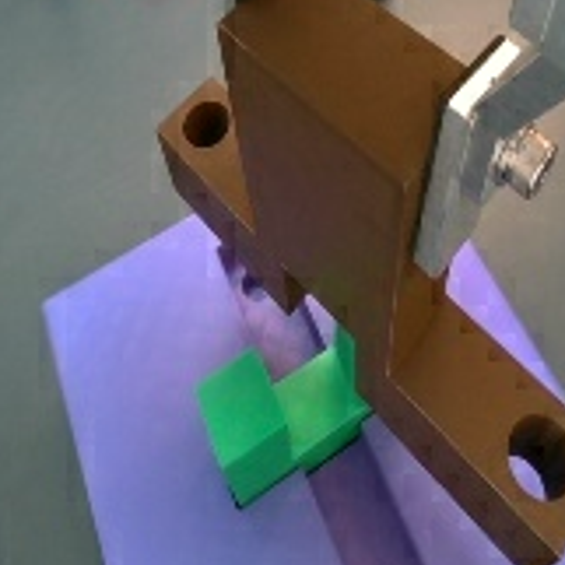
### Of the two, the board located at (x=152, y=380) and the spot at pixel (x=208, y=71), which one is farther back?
the spot at pixel (x=208, y=71)

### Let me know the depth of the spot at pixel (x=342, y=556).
28.0 centimetres

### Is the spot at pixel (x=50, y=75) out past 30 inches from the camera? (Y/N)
N

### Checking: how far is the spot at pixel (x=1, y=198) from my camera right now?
41.7 centimetres

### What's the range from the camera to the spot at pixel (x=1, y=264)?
39.5 centimetres

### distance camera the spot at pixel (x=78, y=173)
42.1 centimetres

